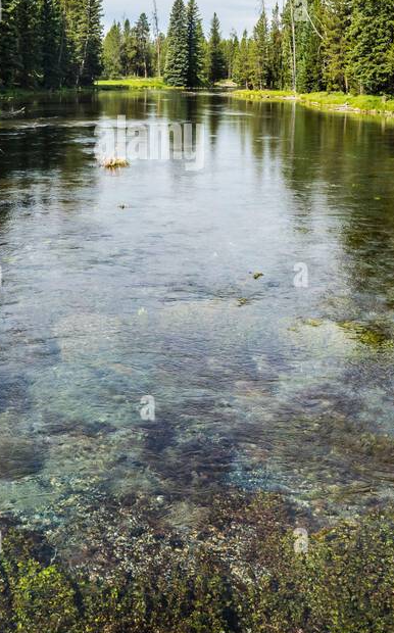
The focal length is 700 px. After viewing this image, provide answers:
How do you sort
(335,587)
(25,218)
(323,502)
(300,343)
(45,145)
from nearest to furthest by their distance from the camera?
(335,587) → (323,502) → (300,343) → (25,218) → (45,145)

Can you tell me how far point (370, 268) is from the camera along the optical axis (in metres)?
15.5

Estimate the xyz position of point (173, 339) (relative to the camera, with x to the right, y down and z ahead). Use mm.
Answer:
(-390, 309, 11193)

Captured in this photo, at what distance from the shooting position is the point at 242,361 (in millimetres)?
10393

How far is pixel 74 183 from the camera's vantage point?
85.0ft

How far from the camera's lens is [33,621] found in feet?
18.2

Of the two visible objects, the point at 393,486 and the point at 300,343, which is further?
the point at 300,343

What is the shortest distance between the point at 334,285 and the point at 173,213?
26.4ft

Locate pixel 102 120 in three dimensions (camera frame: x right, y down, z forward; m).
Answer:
(-8.02, -16.64, 57.27)

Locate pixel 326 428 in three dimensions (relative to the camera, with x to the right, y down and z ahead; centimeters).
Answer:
(147, 123, 858)

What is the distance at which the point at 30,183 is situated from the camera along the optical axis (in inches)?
1005

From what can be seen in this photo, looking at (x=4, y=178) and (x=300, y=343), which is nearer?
(x=300, y=343)

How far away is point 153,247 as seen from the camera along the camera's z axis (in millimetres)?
16874

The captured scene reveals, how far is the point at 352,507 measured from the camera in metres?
7.11

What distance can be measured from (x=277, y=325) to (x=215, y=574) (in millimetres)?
6191

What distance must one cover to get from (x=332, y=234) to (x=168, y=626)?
14225 mm

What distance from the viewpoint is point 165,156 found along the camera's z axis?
35246mm

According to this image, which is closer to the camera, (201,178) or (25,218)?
(25,218)

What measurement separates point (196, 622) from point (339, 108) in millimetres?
70958

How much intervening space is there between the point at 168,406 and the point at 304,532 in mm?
2774

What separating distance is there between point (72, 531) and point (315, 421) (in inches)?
133

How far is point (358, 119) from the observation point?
58.5 m

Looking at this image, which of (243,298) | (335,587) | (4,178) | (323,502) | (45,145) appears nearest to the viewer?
(335,587)
